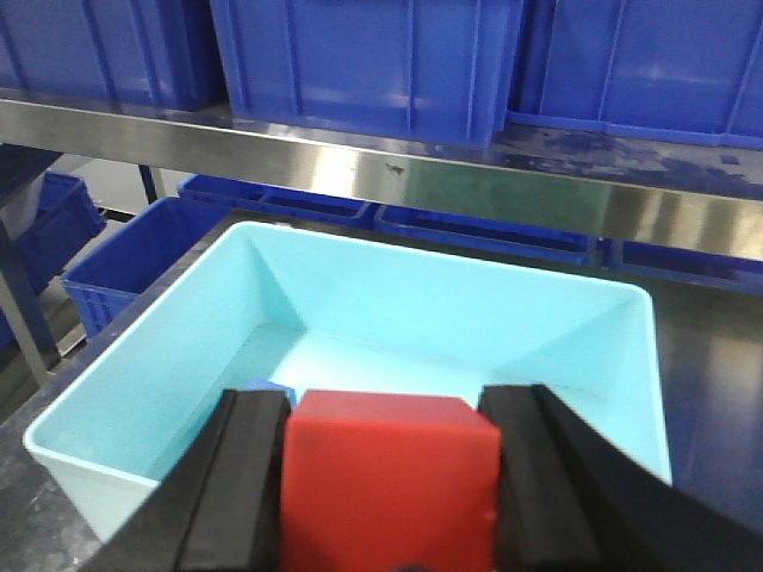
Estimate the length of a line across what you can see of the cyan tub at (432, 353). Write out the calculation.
Actual span ≈ 35.3 cm
Endpoints: (60, 393), (654, 330)
Apparent span = √((654 − 60)² + (393 − 330)²) = 597 px
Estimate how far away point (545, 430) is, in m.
0.095
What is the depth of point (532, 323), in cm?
44.3
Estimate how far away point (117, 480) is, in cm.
28.7
